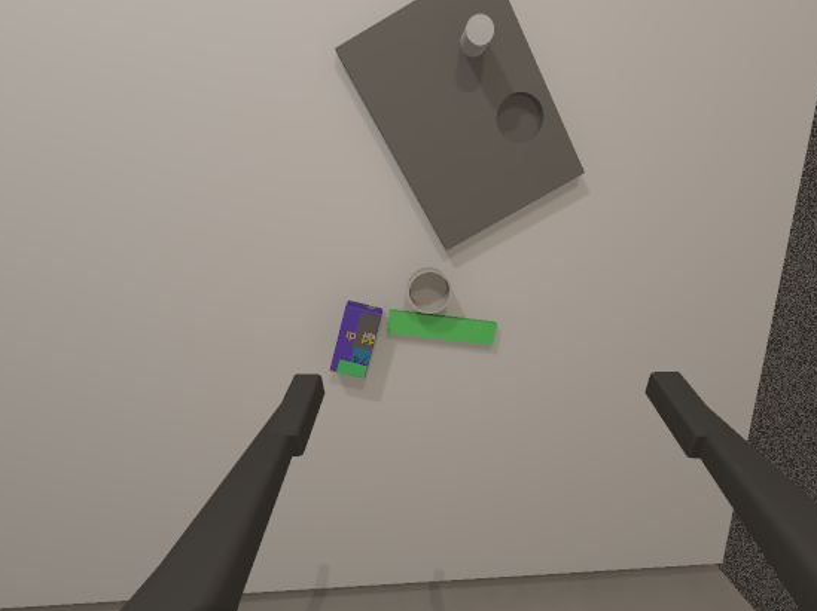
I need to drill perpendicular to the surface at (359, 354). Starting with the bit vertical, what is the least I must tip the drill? roughly 0 deg
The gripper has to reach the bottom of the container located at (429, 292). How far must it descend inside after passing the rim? roughly 16 mm
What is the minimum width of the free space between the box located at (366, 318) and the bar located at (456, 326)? roughly 7 mm
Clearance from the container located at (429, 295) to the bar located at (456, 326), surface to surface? roughly 6 mm
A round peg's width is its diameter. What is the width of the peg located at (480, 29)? roughly 21 mm
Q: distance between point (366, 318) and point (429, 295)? roughly 61 mm
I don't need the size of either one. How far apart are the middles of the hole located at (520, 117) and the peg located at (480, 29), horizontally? roughly 69 mm
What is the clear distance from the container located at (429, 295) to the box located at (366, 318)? roughly 26 mm
